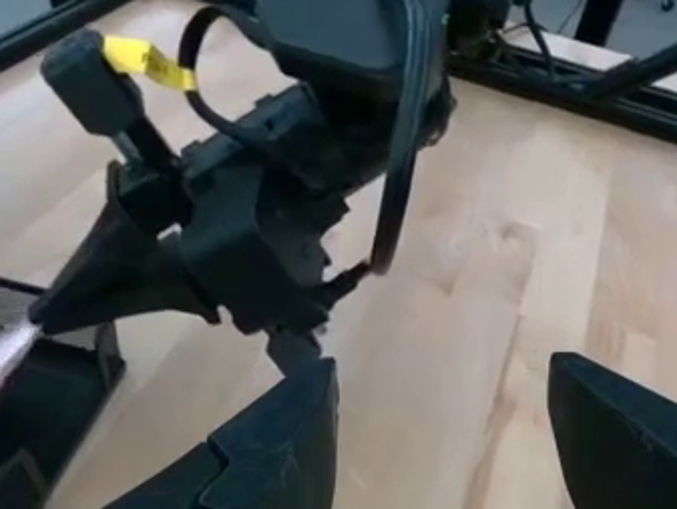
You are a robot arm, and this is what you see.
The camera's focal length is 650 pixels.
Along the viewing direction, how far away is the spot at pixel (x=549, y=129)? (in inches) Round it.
25 in

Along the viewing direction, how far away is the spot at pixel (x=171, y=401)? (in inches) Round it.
14 in

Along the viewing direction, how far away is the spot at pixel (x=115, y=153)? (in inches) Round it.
21 in

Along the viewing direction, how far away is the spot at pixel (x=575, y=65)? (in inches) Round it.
27 in

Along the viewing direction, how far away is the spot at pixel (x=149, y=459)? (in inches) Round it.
13 in

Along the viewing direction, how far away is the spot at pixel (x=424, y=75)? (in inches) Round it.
8 in

